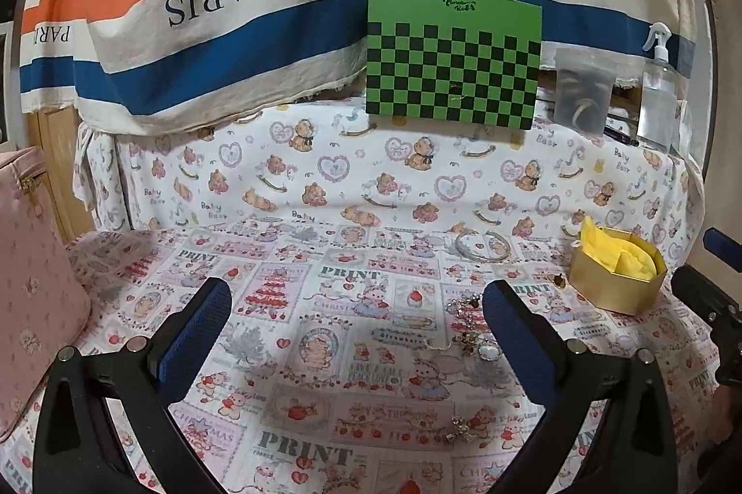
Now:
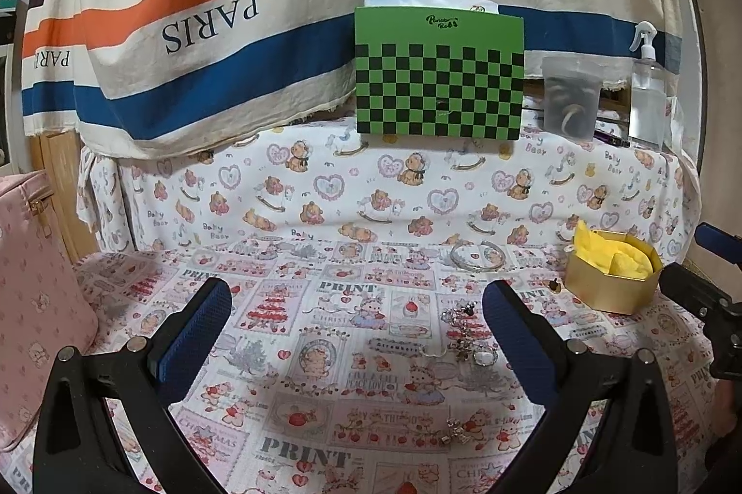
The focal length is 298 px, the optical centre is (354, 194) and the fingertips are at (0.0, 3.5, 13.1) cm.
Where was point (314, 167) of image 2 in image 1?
[318, 146]
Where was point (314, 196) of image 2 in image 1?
[318, 176]
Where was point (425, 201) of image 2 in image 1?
[432, 187]
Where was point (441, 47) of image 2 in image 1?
[457, 30]
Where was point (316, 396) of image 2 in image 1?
[317, 388]
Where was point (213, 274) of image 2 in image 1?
[210, 257]
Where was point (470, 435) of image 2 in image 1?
[475, 433]
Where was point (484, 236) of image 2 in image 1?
[490, 226]
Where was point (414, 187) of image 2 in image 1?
[422, 172]
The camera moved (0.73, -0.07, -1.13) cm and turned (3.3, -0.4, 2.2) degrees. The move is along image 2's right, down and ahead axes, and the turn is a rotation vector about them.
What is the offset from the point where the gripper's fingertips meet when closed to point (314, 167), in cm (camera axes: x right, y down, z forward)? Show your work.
In image 1: (318, 146)
Lens distortion: small
With the camera's turn undone = (318, 146) rotated by (-3.3, 0.4, -2.2) degrees = (319, 165)
Parallax in x = 319 - 314 = 5 px, too small to triangulate
Depth ≈ 33.7 cm
Right of the camera ≈ -4.6 cm
Down from the camera ≈ -3.2 cm
From the fingertips = (right, down, depth) - fingertips = (-4.6, -3.2, 33.7) - (0.0, 3.5, 13.1) = (-4.6, -6.7, 20.6) cm
Between the fingers? no
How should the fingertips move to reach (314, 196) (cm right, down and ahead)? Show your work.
In image 1: (318, 176)
Lens distortion: small
With the camera's turn undone = (318, 176) rotated by (-3.3, 0.4, -2.2) degrees = (320, 195)
Parallax in x = 320 - 314 = 6 px, too small to triangulate
Depth ≈ 35.0 cm
Right of the camera = (x - centre x) · depth / focal length = (314 - 354) · 35.0 / 298 = -4.7 cm
Down from the camera = (y - centre y) · depth / focal length = (196 - 194) · 35.0 / 298 = 0.2 cm
From the fingertips = (right, down, depth) - fingertips = (-4.7, 0.2, 35.0) - (0.0, 3.5, 13.1) = (-4.7, -3.3, 21.9) cm
Between the fingers? no
